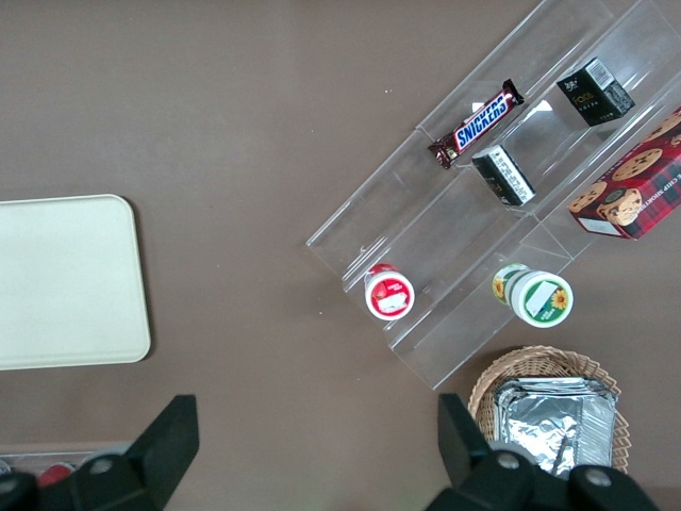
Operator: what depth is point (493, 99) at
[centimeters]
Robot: approximately 51 centimeters
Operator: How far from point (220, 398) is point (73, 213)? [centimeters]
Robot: approximately 35 centimeters
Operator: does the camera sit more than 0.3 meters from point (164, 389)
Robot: yep
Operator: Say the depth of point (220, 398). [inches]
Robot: approximately 26 inches
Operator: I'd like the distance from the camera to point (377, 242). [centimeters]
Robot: approximately 62 centimeters
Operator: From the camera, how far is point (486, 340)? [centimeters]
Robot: approximately 58 centimeters
